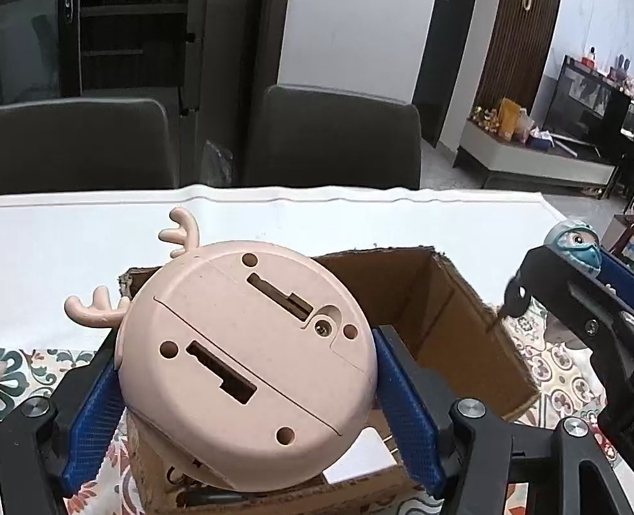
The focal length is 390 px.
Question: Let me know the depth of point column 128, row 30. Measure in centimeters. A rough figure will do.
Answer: ~239 centimeters.

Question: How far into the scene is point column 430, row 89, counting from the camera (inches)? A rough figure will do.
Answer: ~119 inches.

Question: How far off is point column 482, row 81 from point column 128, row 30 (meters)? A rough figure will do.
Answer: ~2.70 meters.

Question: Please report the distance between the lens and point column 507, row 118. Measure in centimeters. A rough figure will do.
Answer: ~234 centimeters.

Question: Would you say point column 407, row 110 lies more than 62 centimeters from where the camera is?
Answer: Yes.

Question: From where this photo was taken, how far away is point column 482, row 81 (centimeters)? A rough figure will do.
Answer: ~243 centimeters.

